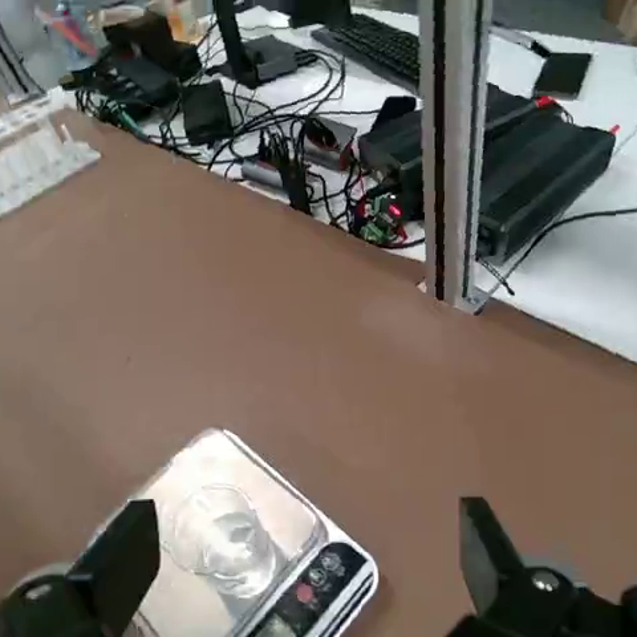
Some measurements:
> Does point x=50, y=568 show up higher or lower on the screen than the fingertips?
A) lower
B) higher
A)
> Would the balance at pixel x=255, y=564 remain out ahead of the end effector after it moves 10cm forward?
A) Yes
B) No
A)
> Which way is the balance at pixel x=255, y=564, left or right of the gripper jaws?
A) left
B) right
A)
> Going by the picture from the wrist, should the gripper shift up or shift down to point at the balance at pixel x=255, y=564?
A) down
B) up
A)
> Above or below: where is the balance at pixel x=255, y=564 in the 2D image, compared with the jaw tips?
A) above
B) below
B)
